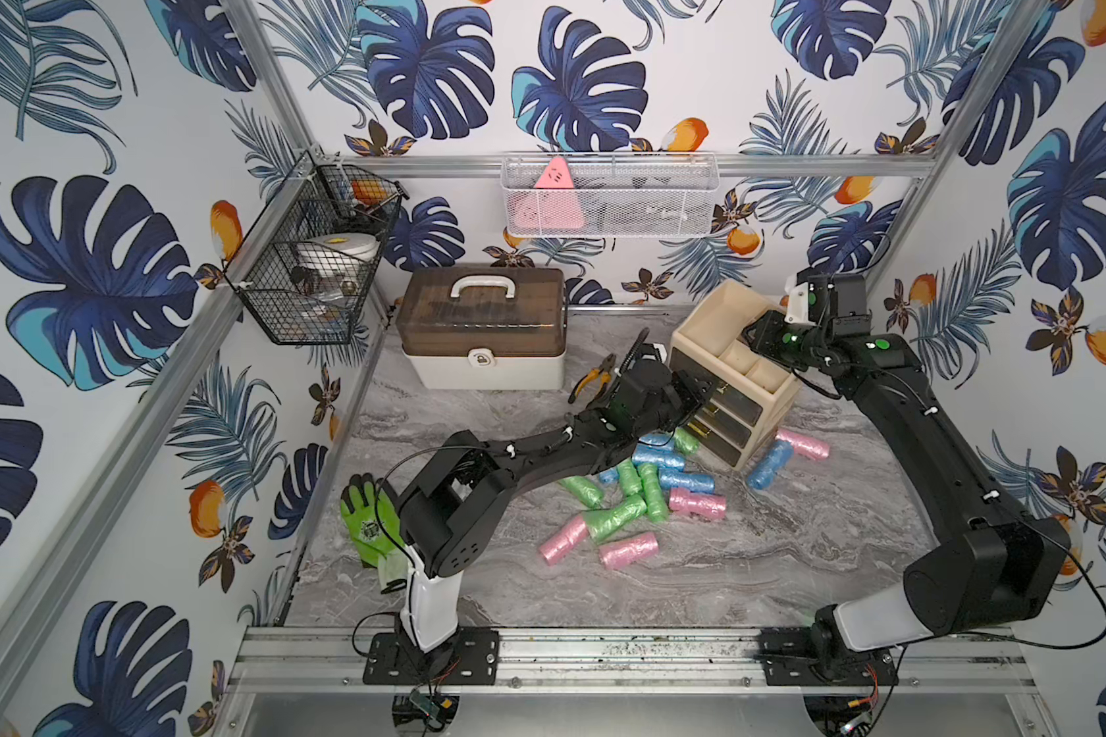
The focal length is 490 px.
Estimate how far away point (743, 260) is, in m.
1.18
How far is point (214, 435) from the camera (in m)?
0.73
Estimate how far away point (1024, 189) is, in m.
0.77
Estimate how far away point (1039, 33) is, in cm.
75.2
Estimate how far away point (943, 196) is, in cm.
96.6
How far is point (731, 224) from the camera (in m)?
1.10
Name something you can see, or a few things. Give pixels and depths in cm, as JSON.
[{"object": "pink roll", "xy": [708, 507], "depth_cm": 88.7}, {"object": "pink roll", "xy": [577, 528], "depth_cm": 87.4}, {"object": "pink triangle", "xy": [554, 207], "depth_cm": 91.0}, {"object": "white tape roll", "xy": [342, 249], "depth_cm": 82.0}, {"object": "black wire basket", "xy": [309, 265], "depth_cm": 82.1}, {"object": "blue roll", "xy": [669, 479], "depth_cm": 91.8}]
